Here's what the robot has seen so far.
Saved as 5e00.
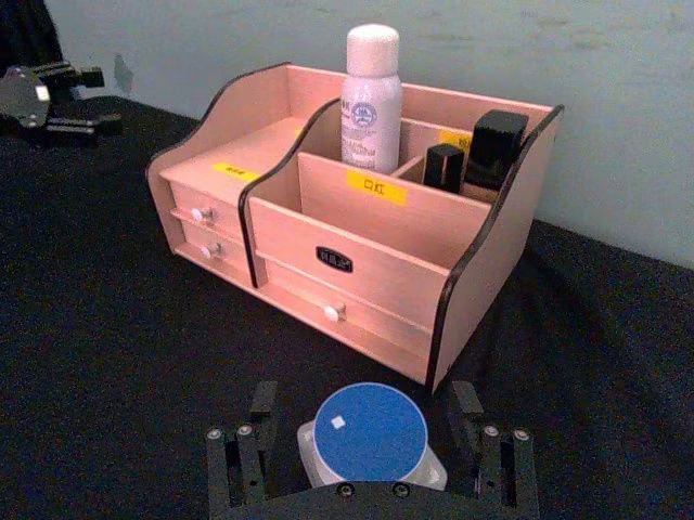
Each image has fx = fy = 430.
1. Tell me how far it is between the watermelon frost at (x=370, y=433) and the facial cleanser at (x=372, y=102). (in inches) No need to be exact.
8 inches
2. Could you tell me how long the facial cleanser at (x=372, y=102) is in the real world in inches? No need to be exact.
4 inches
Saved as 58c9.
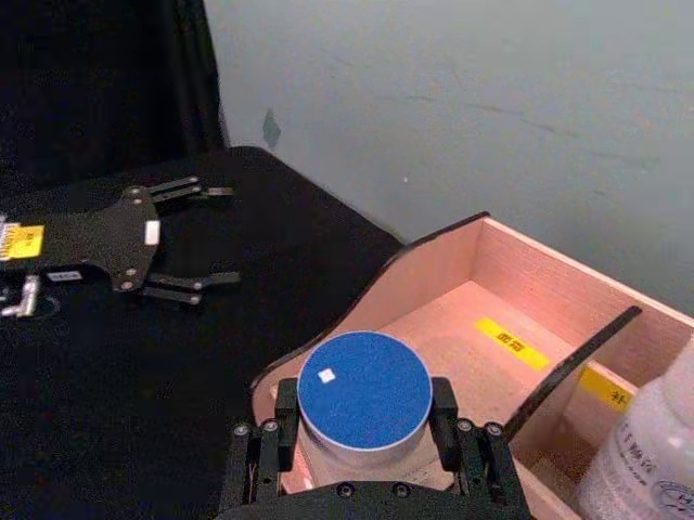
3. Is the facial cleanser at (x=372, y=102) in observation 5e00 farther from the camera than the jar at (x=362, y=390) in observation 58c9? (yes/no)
yes
